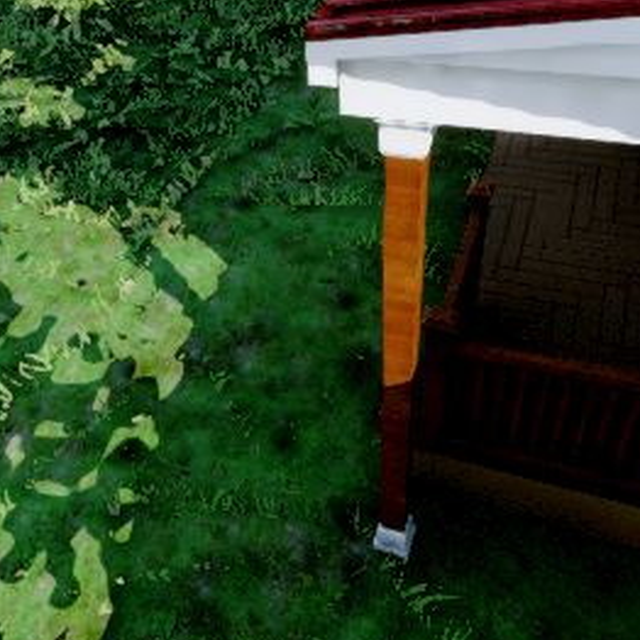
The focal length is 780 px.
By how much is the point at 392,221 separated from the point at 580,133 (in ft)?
2.53

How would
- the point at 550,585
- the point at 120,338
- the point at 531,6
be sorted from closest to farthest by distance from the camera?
the point at 531,6
the point at 550,585
the point at 120,338

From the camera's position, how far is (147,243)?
686cm

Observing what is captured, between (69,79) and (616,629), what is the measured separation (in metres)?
8.10

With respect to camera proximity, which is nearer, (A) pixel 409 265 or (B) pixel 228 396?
(A) pixel 409 265

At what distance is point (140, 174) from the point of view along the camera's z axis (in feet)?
24.8

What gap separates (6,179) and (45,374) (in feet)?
9.59

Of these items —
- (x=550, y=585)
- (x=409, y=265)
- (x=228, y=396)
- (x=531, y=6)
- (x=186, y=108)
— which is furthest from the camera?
(x=186, y=108)

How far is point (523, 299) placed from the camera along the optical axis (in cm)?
561

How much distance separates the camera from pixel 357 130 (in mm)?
7993

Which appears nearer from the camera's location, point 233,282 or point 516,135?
point 233,282

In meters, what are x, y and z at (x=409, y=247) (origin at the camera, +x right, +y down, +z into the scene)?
(0.33, -0.29, 3.12)

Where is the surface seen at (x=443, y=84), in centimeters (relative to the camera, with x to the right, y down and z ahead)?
(38, -76, 253)

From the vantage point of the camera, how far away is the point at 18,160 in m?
7.97

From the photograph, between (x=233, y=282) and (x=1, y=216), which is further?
(x=1, y=216)

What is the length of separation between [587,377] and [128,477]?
113 inches

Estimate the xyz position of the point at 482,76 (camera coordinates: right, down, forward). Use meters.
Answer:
(0.49, -0.76, 2.48)

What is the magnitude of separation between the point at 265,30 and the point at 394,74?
789 cm

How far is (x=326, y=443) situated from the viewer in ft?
17.3

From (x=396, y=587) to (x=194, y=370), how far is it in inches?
84.0

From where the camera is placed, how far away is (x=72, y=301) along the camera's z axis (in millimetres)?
6348

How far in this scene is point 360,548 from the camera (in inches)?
187

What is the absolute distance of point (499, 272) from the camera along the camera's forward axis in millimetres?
5812
